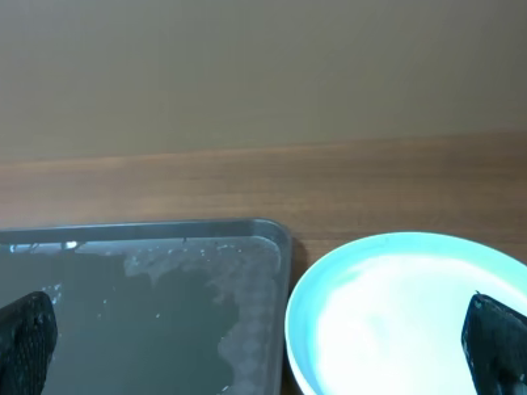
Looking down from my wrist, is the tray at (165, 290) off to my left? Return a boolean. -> True
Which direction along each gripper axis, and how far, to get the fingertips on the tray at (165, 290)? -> 0.086 m to the left, then 0.195 m down, then 0.224 m forward
